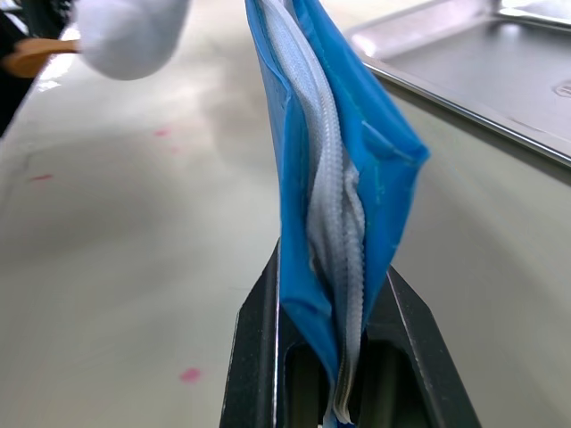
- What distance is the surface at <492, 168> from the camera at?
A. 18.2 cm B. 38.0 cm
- A.
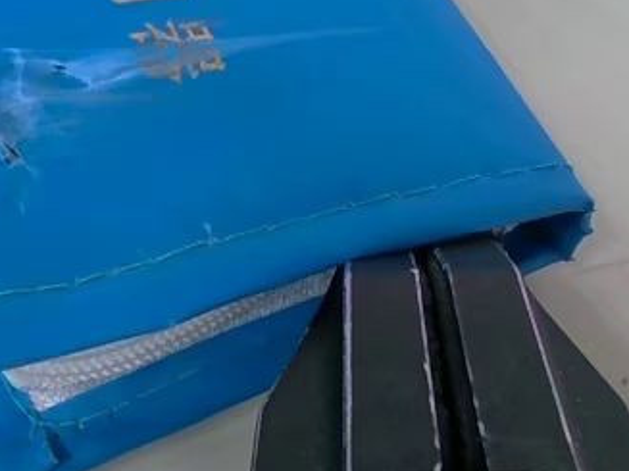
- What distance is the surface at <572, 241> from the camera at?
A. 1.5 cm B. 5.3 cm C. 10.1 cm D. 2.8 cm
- C.
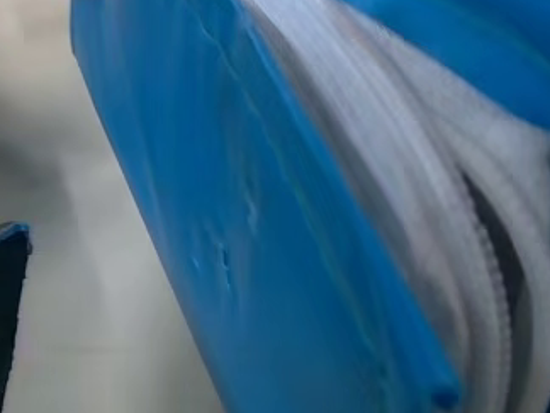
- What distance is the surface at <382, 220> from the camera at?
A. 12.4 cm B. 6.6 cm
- B.
